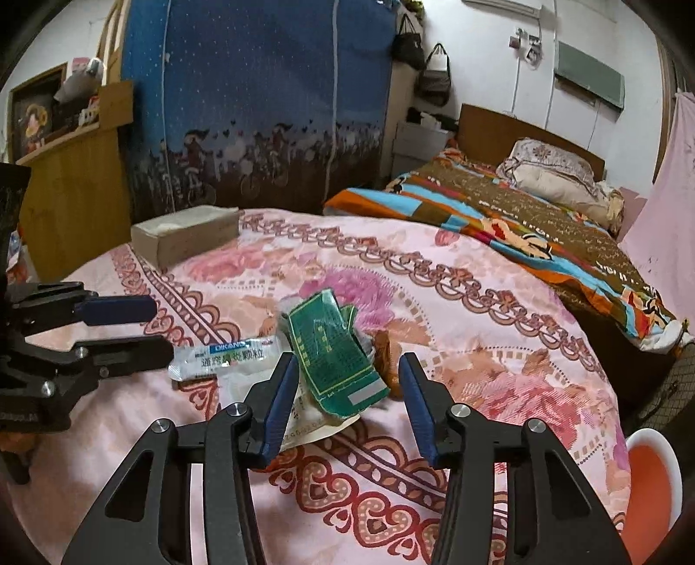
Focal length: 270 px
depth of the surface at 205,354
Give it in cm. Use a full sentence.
The distance from the camera to the surface at 205,354 is 14.5 cm.
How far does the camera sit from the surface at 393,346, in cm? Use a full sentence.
In this image, the depth of the surface at 393,346 is roughly 16.9 cm.
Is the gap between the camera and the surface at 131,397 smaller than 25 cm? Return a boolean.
True
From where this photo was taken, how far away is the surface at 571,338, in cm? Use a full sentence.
Along the camera's viewing axis, the surface at 571,338 is 17.3 cm out.
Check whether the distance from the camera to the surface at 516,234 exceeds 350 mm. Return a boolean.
True
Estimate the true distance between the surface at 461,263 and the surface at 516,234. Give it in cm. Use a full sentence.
Measured point to point, the surface at 461,263 and the surface at 516,234 are 65.3 cm apart.
